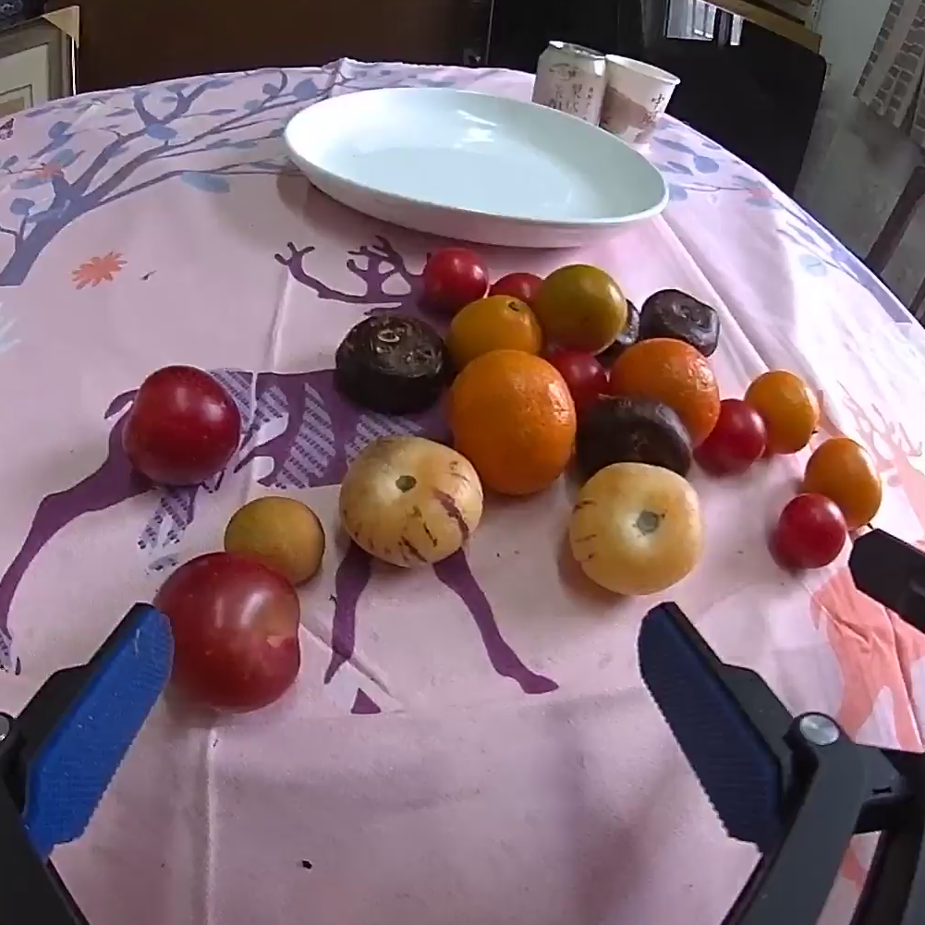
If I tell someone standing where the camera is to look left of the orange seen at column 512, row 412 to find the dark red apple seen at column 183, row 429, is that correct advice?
yes
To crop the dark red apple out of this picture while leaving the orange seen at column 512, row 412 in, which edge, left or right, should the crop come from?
left
